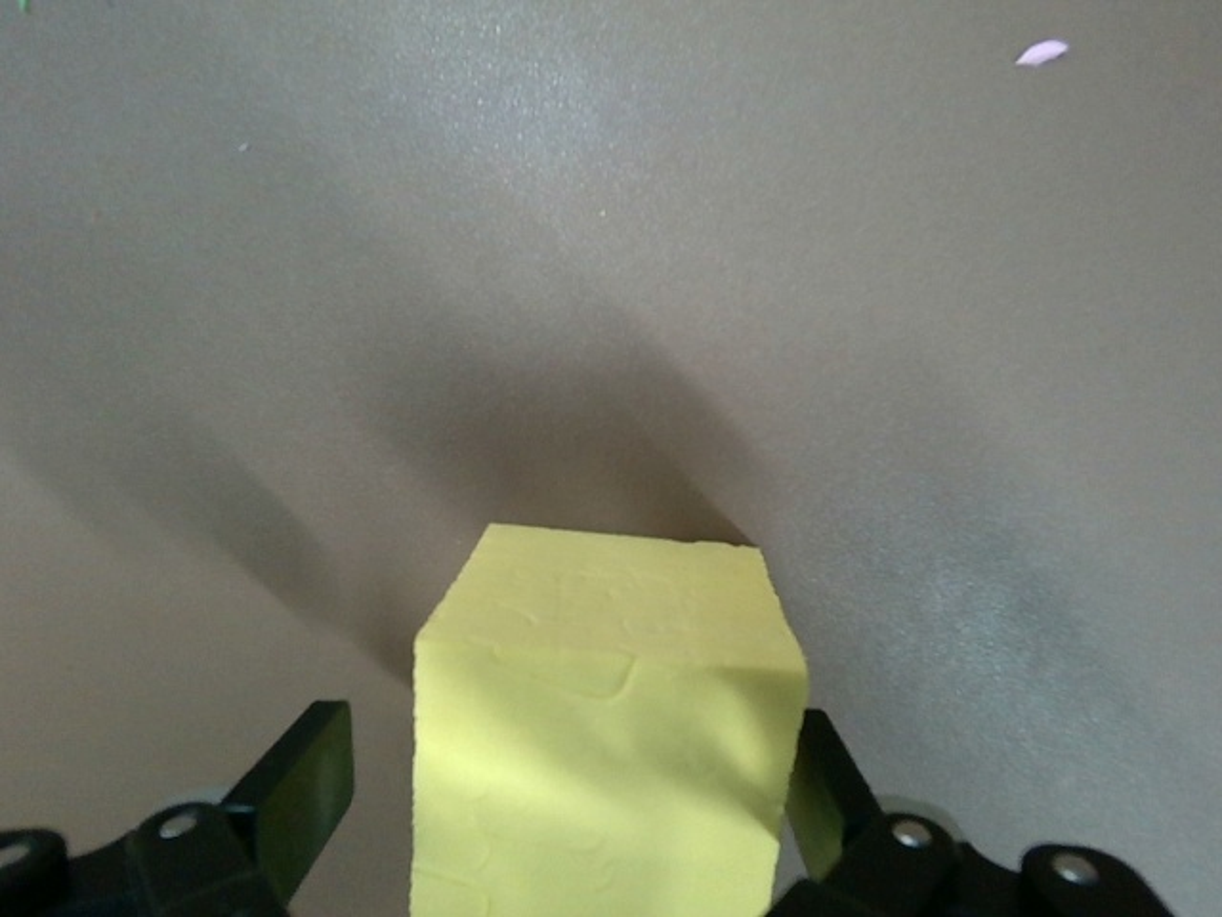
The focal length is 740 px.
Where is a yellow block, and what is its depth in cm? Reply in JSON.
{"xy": [613, 679], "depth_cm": 12.0}
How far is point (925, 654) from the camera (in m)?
0.182
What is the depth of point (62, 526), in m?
0.182
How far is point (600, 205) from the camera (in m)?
0.160
